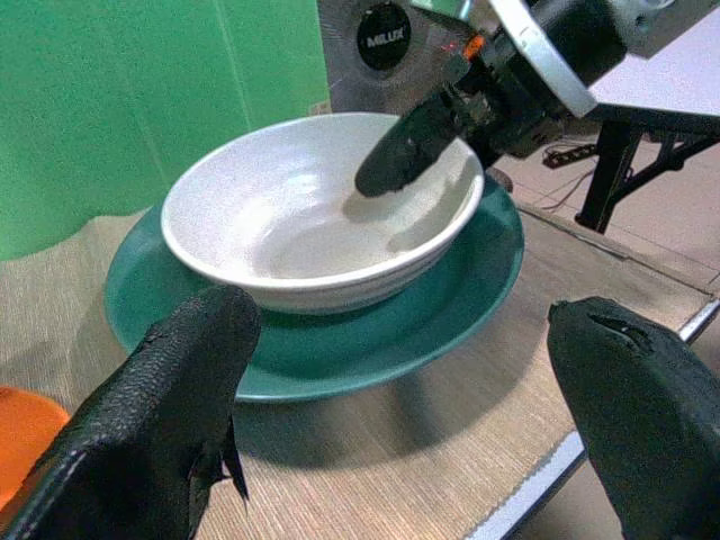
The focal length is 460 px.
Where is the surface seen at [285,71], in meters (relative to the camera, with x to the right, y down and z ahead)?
(-0.064, -0.162, 0.372)

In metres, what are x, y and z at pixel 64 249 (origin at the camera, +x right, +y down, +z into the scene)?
(-0.214, -0.015, 0.325)

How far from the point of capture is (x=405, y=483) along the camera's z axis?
0.600 feet

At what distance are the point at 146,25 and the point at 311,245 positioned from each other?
186 millimetres

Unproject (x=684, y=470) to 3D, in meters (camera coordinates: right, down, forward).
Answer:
(0.044, 0.028, 0.063)

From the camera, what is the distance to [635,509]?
0.072m

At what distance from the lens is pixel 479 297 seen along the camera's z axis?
0.703 ft

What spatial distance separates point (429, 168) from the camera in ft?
0.816

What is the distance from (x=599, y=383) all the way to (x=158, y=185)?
34.8 centimetres

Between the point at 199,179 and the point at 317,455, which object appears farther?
the point at 199,179

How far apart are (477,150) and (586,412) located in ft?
0.548

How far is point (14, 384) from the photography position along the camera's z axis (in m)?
0.243

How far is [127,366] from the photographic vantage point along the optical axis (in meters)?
0.066

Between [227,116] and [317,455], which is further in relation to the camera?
[227,116]

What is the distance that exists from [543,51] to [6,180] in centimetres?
32.2

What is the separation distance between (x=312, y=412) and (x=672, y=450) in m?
0.163

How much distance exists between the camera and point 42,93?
0.929ft

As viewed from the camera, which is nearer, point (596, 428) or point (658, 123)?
point (596, 428)

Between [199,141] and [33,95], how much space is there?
107 millimetres

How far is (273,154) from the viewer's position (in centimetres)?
27.9

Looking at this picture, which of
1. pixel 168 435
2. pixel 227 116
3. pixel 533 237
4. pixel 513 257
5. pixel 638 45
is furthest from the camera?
pixel 227 116

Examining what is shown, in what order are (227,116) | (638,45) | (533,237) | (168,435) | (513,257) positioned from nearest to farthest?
(168,435), (638,45), (513,257), (533,237), (227,116)

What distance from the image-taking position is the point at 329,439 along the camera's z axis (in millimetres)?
199
